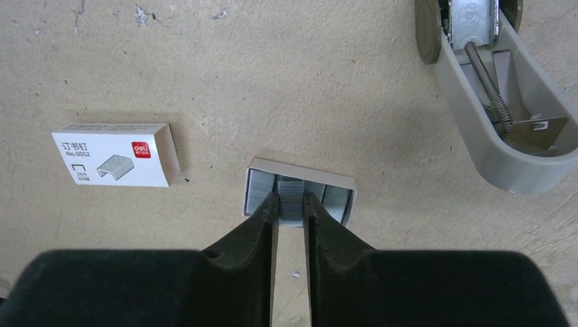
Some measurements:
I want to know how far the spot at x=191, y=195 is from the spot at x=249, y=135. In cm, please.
5.3 cm
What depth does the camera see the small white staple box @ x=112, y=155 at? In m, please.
I'd estimate 0.145 m.
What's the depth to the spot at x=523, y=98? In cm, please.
I'd say 9.1 cm.
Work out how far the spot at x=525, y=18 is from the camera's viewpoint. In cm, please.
It's about 11.7 cm away.
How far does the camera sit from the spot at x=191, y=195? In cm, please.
Around 17.2 cm.
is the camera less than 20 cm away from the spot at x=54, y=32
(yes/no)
Yes
